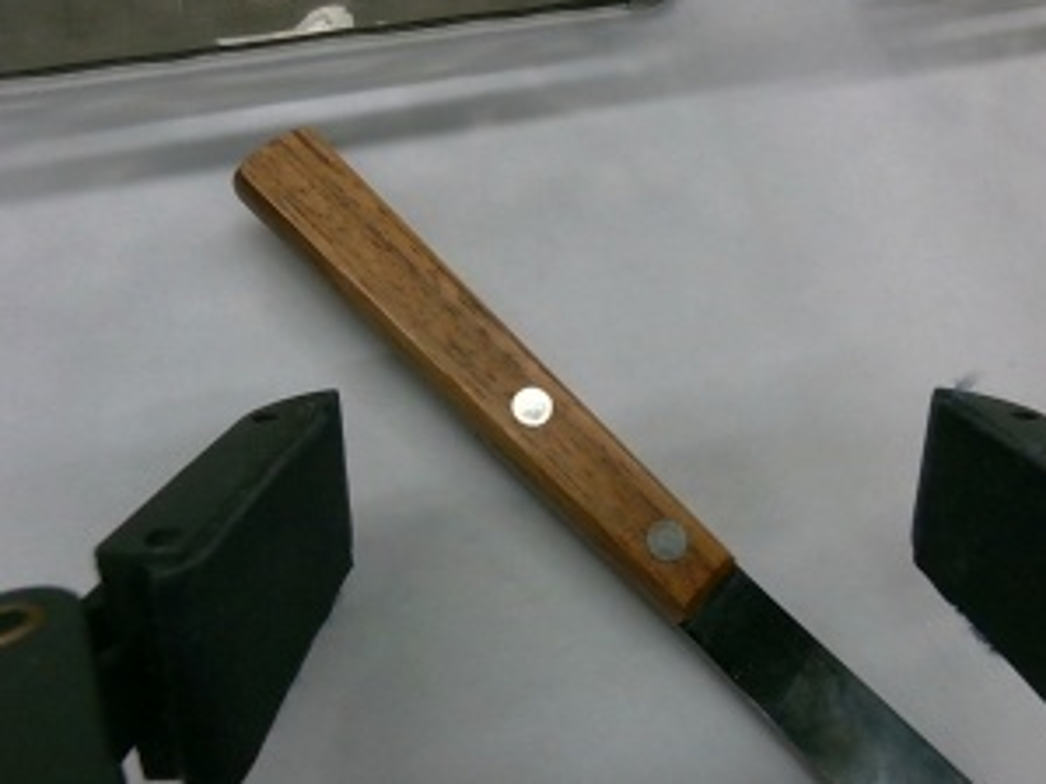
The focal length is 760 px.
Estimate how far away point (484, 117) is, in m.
0.146
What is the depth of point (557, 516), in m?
0.118
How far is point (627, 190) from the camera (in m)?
0.143
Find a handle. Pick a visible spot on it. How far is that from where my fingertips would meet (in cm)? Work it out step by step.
Where the fingertips would meet: pixel (637, 429), depth ≈ 11.4 cm
Handle: pixel (302, 190), depth ≈ 12.0 cm
Ahead = object depth − fingertip depth = 12.0 − 11.4 = 0.6 cm
Right of the fingertips ≈ -5.2 cm
Down from the fingertips ≈ -3.7 cm
Straight-line distance = √(ahead² + right² + down²) = √(0.6² + (-5.2)² + (-3.7)²) = 6.4 cm
